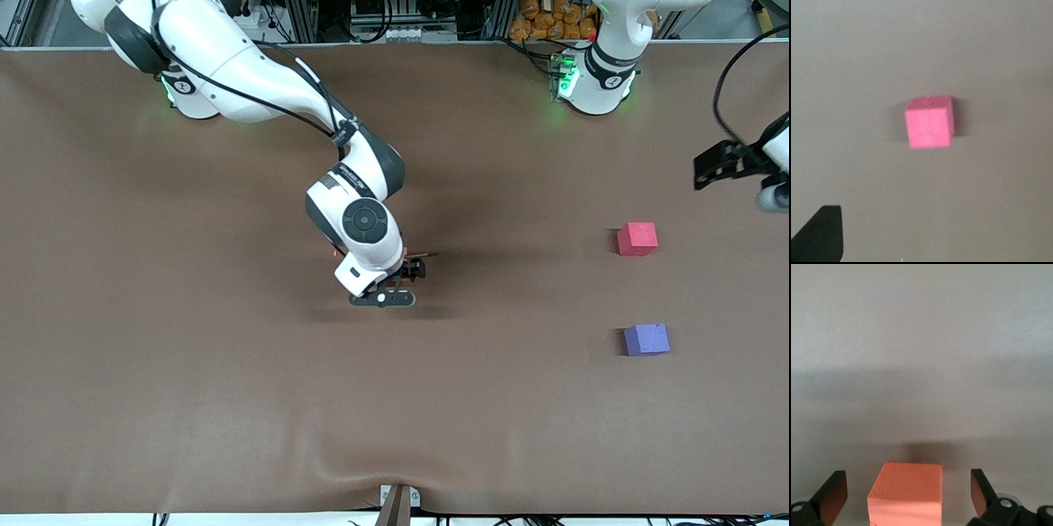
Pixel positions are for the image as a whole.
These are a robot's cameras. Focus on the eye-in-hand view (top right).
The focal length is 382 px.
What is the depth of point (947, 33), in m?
0.57
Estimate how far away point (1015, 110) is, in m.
0.60
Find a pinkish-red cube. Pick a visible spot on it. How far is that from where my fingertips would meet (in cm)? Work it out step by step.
Where the fingertips would meet: at (954, 230), depth: about 16.4 cm
Pinkish-red cube: at (929, 120), depth: about 54.6 cm
Ahead = object depth - fingertip depth = 54.6 - 16.4 = 38.2 cm
Right of the fingertips: about -5.9 cm
Down from the fingertips: about -1.4 cm
Distance = sqrt(ahead^2 + right^2 + down^2) = sqrt(38.2^2 + (-5.9)^2 + (-1.4)^2) = 38.7 cm
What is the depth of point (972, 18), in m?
0.56
